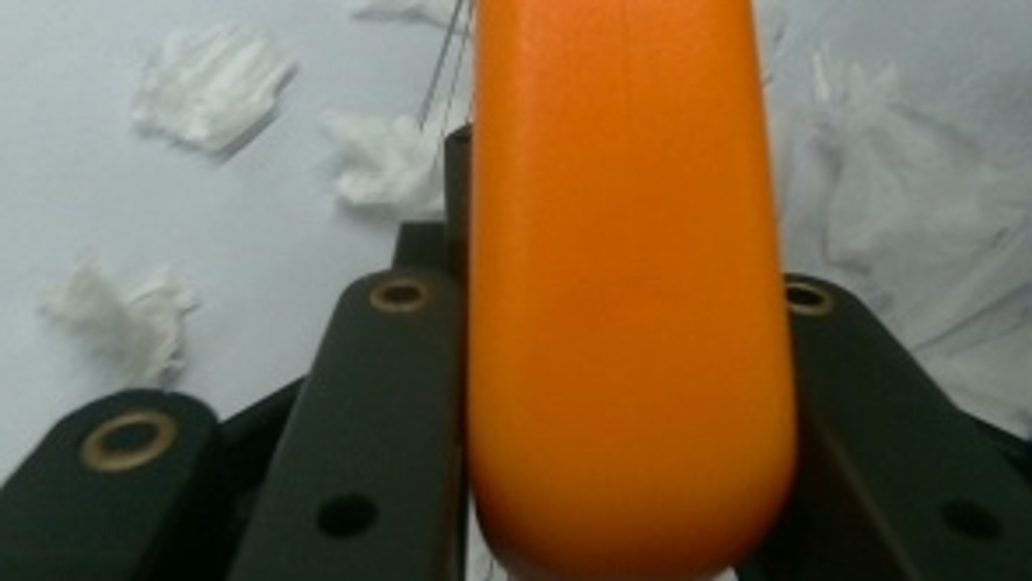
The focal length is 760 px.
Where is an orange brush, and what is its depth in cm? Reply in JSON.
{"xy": [624, 225], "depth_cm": 7.0}
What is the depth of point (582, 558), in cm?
6.4
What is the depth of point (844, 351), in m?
0.074
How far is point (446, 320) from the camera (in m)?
0.079
